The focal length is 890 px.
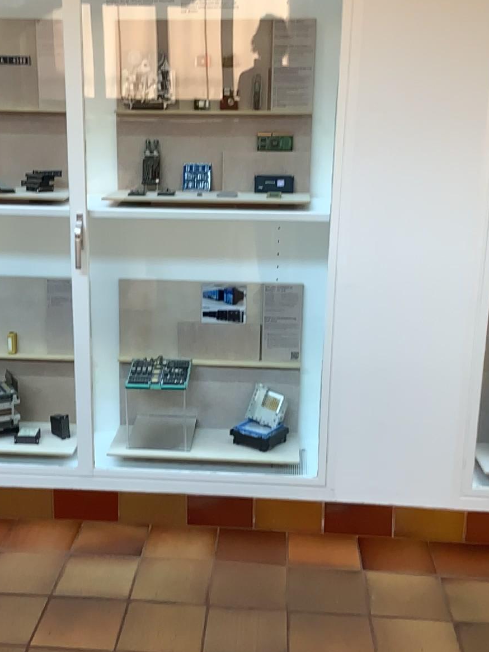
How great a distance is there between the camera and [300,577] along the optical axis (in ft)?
9.69

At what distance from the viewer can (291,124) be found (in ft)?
10.4

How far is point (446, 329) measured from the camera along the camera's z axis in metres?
3.01

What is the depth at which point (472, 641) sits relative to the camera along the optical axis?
8.74 ft

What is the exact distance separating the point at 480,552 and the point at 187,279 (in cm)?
142

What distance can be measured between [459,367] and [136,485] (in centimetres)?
120

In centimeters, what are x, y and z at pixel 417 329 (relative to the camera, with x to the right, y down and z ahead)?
(58, 1, 303)

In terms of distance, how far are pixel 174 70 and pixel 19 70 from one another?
565 mm

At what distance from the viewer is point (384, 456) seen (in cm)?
317

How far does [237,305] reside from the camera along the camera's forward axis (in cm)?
340

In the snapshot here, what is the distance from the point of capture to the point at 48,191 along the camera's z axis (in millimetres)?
3153

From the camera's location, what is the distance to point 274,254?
338cm

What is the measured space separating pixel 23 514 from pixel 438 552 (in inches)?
58.4

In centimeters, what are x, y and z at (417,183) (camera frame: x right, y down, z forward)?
(55, -46, 289)

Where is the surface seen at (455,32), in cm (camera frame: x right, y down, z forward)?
(64, -90, 275)

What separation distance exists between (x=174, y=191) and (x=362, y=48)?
32.3 inches

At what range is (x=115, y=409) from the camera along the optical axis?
11.3ft
